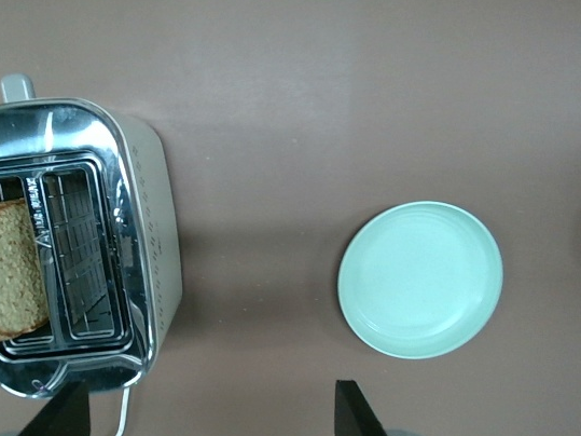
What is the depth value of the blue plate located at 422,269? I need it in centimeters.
~51.9 centimeters.
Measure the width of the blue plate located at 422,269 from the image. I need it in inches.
~7.9 inches.
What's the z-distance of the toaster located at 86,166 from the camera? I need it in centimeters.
~32.2 centimeters.
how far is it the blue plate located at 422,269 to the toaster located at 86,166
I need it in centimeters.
~40.9 centimeters.
